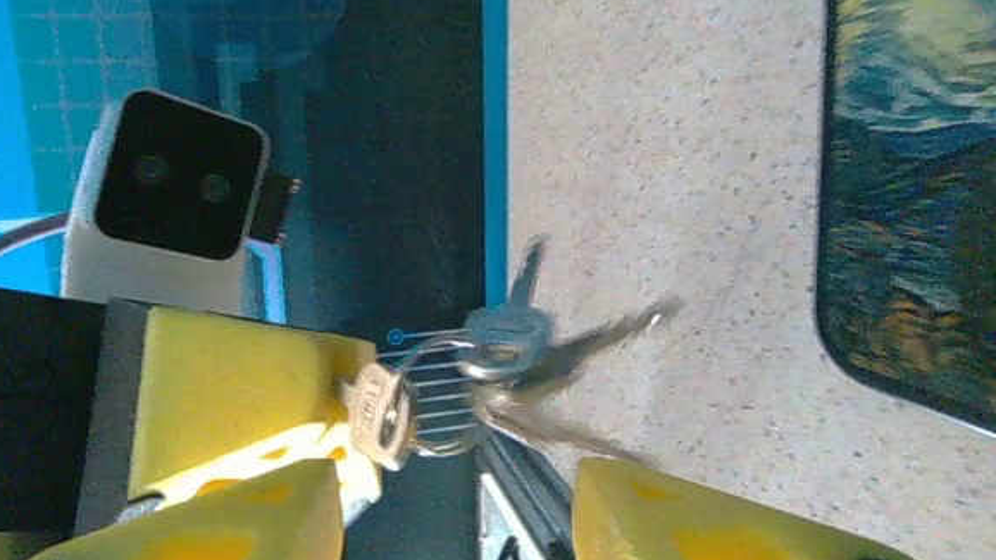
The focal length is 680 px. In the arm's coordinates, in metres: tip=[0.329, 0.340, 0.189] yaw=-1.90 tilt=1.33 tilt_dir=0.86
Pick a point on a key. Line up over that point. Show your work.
Key: pixel (378, 398)
Spot straight below the gripper: (970, 425)
Error right in the image ≈ -0.016 m
Error up in the image ≈ 0.009 m
Image right, in the arm's axes = (cos(yaw), sin(yaw)) = (cos(-1.90), sin(-1.90)) = (-0.323, -0.946)
Image up, in the arm's axes = (-sin(yaw), cos(yaw)) = (0.946, -0.323)
Move = error right × image right + error up × image up = -0.016 × (-0.323, -0.946) + 0.009 × (0.946, -0.323) = (0.014, 0.012) m
New position = tip + move = (0.329, 0.340) + (0.014, 0.012) = (0.343, 0.352) m
Length of the move = √(0.014² + 0.012²) = 0.018 m
Lined up already (within 0.02 m)? 0.018 < 0.02, so yes
